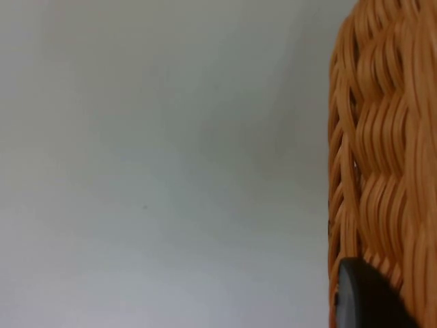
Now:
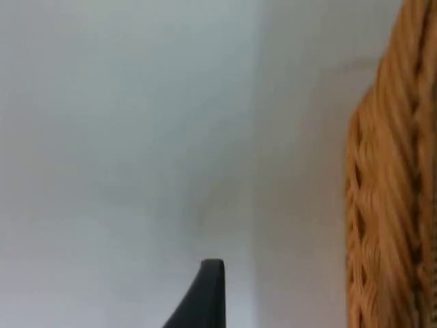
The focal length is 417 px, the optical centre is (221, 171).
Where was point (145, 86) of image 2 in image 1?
out of view
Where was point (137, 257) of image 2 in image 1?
[270, 22]
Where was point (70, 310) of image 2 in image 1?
[233, 31]
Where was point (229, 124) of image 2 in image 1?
out of view
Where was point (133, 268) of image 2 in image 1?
[267, 26]
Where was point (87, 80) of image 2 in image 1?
out of view
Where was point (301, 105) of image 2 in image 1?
out of view
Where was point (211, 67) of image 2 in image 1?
out of view
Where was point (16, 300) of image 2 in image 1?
[210, 11]
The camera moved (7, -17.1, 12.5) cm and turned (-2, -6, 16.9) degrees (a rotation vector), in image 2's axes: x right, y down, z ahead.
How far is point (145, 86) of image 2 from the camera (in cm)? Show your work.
In image 1: out of view, so can't triangulate
Depth: about 19.0 cm
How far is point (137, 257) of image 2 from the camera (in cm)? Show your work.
In image 1: (270, 22)
Lens distortion: small
With the camera's turn undone = (270, 22) rotated by (2, 6, -16.9) degrees = (266, -11)
Shift in y = -11 - 257 = -268 px
Pixels from centre = -11 - 171 = -182 px
Depth = (focal length * move down - pixels from centre * move ahead) / shift = (417 * (-17.1) - (-182) * 12.5) / (-268) = (-7130.7 - (-2275)) / (-268) = -4855.7 / (-268) = 18.1 cm
